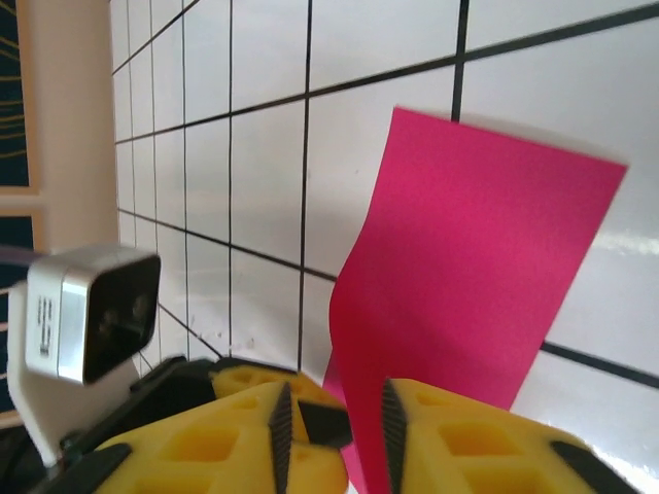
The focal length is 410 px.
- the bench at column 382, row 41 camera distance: 182 millimeters.
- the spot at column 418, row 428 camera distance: 68 millimeters.
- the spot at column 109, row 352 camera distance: 149 millimeters.
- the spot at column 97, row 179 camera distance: 637 millimeters.
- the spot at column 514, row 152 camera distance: 139 millimeters.
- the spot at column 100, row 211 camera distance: 645 millimeters.
